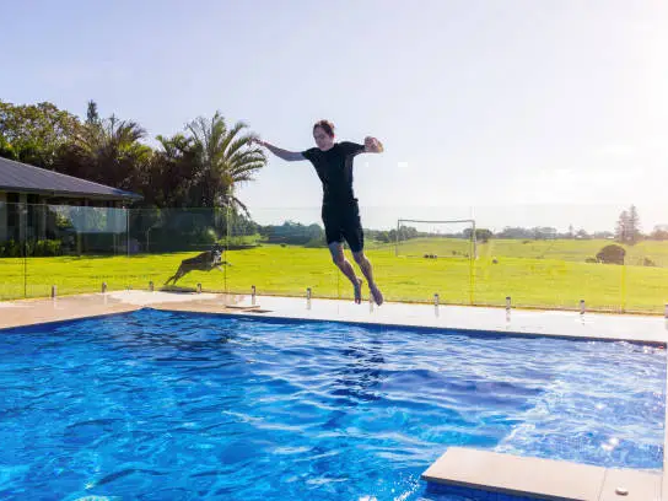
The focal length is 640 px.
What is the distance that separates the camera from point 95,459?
4.86 meters

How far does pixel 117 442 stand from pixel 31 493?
101 cm

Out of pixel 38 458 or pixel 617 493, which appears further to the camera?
pixel 38 458

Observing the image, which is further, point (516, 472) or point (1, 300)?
point (1, 300)

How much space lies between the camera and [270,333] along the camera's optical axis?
32.8 ft

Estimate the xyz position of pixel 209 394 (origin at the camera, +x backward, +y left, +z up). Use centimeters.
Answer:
(-666, 130, -151)

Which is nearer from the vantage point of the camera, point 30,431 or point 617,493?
point 617,493

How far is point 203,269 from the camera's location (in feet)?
50.9

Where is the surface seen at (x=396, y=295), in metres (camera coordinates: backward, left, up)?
(-14.35, -1.40, -1.01)

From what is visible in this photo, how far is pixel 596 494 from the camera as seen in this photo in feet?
11.1

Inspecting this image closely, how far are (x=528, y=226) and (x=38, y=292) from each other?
10.5m

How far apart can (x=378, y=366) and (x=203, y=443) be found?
3085 millimetres

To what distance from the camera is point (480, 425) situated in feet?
18.3

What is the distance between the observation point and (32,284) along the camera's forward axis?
46.3ft

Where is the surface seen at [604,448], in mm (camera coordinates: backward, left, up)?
(-4886, -2094, -1533)

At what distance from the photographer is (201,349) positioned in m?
8.84

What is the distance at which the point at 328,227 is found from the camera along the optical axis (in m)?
5.95

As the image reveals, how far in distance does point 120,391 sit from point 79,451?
5.70 ft

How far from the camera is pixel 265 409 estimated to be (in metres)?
6.16

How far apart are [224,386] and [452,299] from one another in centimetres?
757

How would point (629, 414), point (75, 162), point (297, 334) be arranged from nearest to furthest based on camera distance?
point (629, 414)
point (297, 334)
point (75, 162)

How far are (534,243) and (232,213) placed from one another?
270 inches

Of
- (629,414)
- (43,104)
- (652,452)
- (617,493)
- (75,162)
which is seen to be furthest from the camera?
(43,104)
